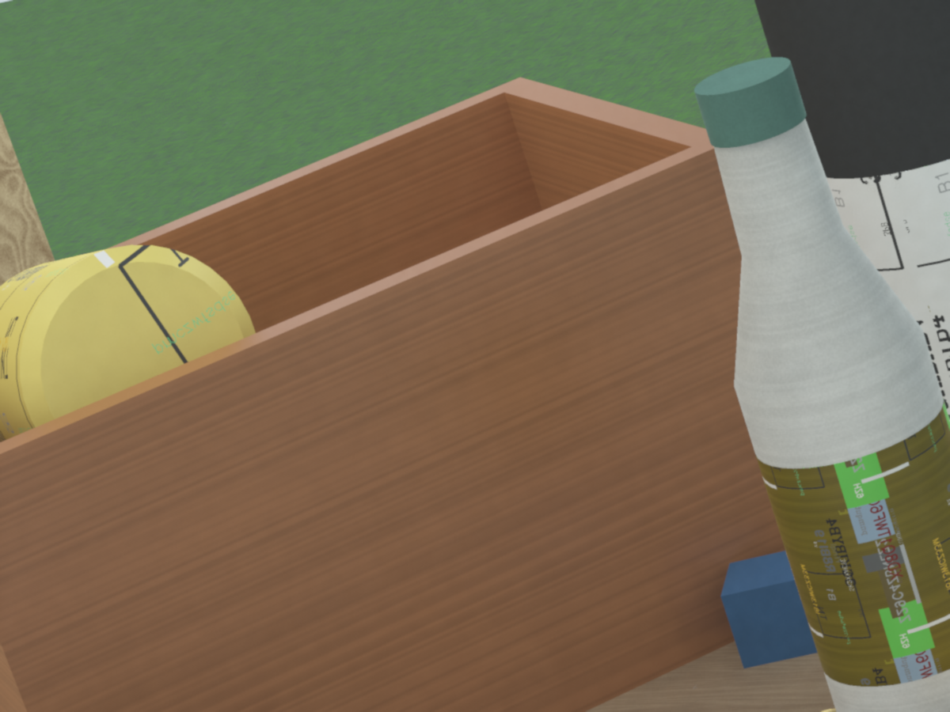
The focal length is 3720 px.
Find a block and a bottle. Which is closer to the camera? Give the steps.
Block: at (765, 611), depth ≈ 128.2 cm
Bottle: at (835, 407), depth ≈ 111.2 cm
Comparison: 111.2 < 128.2
Closer: bottle
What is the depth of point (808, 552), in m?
1.14
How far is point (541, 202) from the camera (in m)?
1.46
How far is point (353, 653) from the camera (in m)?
1.26
